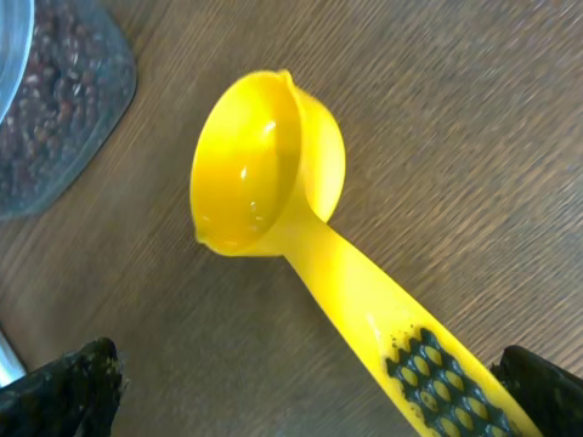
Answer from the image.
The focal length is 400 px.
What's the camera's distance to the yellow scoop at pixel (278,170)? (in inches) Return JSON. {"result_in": 5.7}
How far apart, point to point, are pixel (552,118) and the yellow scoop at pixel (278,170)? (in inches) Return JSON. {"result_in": 3.7}
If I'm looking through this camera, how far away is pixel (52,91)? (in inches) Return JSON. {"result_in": 6.8}
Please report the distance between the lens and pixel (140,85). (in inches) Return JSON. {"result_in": 8.4}
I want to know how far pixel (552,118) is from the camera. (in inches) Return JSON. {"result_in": 4.9}
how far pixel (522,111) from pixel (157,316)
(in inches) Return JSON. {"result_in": 7.4}
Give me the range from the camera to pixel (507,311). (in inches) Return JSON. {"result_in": 5.1}
